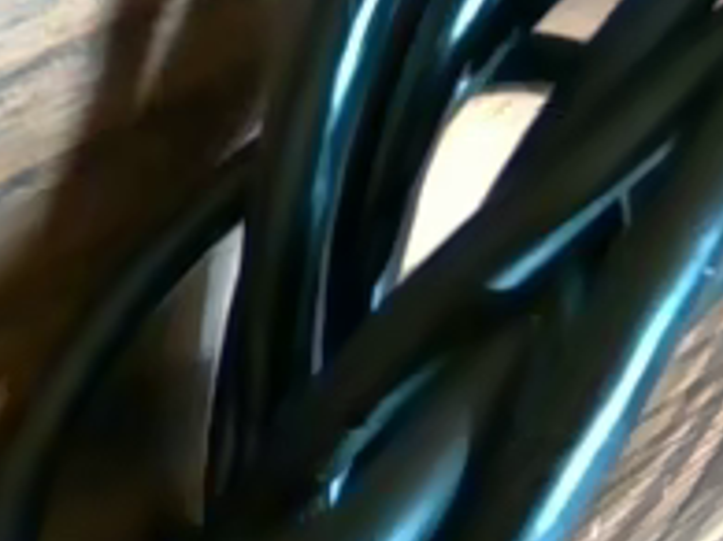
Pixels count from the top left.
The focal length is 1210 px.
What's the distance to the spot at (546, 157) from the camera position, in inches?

approximately 2.5 inches

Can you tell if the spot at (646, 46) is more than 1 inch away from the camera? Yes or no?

yes

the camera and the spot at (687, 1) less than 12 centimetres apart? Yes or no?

yes

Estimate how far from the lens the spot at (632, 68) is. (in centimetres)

approximately 6.5 centimetres

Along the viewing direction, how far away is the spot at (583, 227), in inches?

approximately 2.5 inches

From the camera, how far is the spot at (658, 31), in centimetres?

approximately 6.6 centimetres

